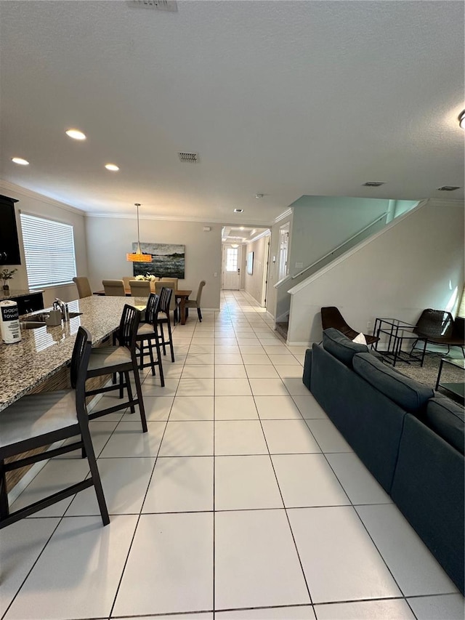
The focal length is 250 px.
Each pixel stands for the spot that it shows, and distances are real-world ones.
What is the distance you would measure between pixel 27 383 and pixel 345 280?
14.9ft

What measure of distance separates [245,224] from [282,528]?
21.2 feet

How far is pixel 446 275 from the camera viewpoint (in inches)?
178

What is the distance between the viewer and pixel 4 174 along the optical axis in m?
3.59

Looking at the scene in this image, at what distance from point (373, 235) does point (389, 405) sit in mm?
3725

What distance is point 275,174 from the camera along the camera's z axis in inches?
128

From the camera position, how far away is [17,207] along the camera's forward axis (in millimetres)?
4285

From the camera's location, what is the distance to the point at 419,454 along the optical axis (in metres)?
1.29

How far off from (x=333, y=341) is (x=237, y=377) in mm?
1309

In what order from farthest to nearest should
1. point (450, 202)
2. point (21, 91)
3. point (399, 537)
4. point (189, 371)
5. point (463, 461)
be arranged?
1. point (450, 202)
2. point (189, 371)
3. point (21, 91)
4. point (399, 537)
5. point (463, 461)

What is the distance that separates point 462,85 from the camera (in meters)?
1.56

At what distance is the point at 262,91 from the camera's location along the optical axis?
65.9 inches

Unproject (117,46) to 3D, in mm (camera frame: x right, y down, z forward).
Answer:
(-642, -1466, 1375)

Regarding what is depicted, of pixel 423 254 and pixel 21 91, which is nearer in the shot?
pixel 21 91

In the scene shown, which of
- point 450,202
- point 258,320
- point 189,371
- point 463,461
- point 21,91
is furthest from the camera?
point 258,320

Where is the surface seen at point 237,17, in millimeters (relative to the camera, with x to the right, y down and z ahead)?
(26, -1393, 1176)

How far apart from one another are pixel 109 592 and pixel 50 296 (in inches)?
215

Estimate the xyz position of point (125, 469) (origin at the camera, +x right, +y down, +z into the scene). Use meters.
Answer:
(-0.74, 1.09, 1.70)

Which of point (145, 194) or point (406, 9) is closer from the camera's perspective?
point (406, 9)

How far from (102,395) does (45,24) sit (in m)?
2.75

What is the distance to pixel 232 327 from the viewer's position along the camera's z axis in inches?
223

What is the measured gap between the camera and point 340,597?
1067 millimetres

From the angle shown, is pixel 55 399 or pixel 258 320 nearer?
pixel 55 399
